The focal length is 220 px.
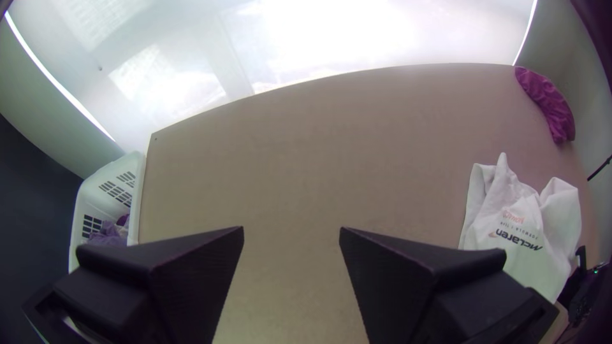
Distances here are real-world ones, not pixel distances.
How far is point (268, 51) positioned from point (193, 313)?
26.23 inches

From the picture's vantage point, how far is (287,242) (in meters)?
0.297

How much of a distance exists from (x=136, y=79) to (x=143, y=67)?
5.8cm

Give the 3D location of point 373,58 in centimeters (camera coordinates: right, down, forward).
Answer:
(27.5, -39.0, 61.4)

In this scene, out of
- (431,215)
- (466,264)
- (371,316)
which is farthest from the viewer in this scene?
(431,215)

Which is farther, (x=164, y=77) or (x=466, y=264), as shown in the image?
(x=164, y=77)

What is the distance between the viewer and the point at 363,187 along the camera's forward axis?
1.013 feet

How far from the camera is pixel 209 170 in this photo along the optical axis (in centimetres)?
37.8

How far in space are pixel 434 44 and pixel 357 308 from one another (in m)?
0.820

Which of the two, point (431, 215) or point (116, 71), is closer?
point (431, 215)

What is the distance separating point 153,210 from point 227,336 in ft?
0.889

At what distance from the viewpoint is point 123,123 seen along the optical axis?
0.662m

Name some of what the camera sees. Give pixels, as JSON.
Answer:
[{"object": "printed shirt", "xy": [519, 230]}]

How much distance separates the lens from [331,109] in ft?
1.252

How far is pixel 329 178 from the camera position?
0.326m

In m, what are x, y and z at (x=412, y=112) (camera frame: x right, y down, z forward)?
(0.224, -0.117, 0.347)

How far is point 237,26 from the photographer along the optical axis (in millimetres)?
492

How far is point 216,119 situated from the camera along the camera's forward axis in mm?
433
